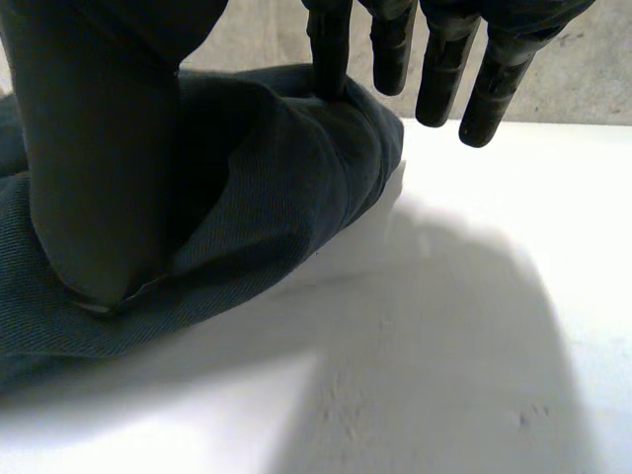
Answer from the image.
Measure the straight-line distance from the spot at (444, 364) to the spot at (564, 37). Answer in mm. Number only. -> 566
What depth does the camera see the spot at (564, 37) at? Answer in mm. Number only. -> 501
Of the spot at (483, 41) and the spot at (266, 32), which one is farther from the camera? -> spot at (266, 32)
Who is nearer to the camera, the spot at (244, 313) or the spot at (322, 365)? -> spot at (322, 365)
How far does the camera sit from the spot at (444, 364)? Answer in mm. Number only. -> 114
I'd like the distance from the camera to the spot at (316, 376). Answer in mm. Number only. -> 111
